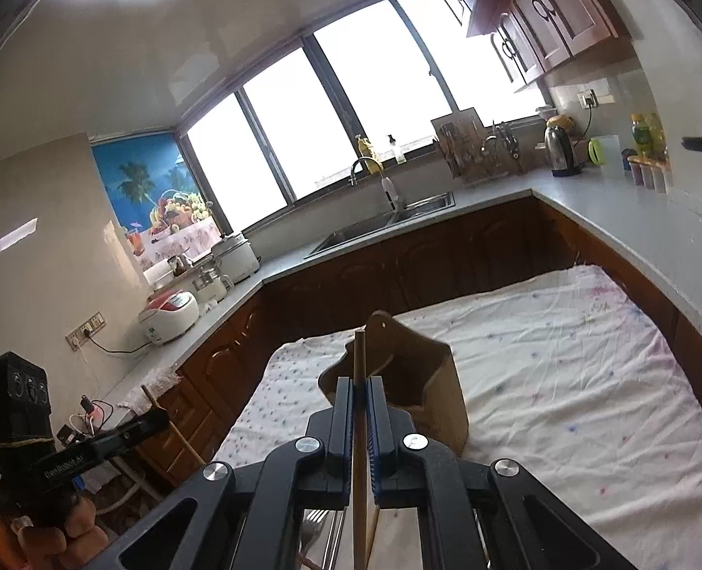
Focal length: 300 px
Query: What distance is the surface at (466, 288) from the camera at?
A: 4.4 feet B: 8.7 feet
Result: A
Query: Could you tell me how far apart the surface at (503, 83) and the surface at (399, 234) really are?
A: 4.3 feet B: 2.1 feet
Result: A
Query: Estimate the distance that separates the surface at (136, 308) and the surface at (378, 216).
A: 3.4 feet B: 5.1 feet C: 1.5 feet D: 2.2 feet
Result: B
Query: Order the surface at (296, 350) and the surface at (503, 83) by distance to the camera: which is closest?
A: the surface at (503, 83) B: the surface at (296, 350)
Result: B
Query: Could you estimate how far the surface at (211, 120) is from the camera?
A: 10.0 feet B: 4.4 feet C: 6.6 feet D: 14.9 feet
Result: C
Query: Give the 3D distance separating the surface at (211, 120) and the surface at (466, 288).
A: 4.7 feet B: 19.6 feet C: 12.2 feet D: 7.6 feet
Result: D
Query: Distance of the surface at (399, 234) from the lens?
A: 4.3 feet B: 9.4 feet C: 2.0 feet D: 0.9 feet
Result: A
